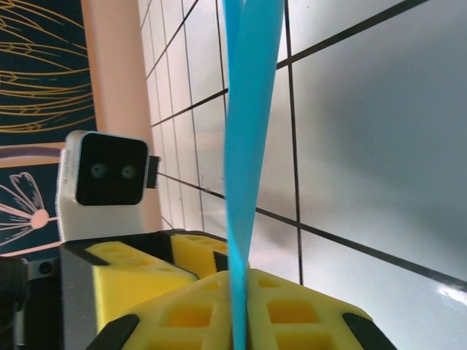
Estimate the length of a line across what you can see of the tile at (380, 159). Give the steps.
Physical size ≈ 9.5 cm
Endpoints: (380, 24), (380, 249)
Size in the image = 249 − 24 = 225 px
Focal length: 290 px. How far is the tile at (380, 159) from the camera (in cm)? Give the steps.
Distance from the camera = focal length × physical size / size in the image = 290 × 9.5 / 225 = 12.2 cm
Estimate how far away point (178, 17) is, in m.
0.355
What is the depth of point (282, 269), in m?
0.207
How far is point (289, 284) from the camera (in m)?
0.076
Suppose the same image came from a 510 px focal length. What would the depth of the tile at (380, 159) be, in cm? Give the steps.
Distance from the camera = focal length × physical size / size in the image = 510 × 9.5 / 225 = 21.5 cm
